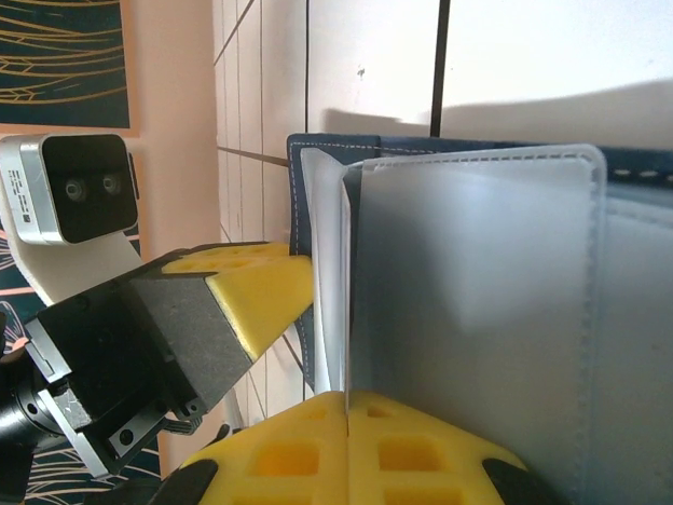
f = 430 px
Next: depth of the spot at (78,16) minus depth of the spot at (346,456). Answer in inches.
Answer: 18.3 inches
Next: depth of the spot at (180,76) minus depth of the spot at (568,364). Answer in inches.
Answer: 20.1 inches
Next: depth of the spot at (406,92) minus depth of the spot at (216,447). Answer in inches.
Answer: 1.4 inches
What's the z-distance of the spot at (549,198) from the camera, in inches?
Answer: 2.4 inches
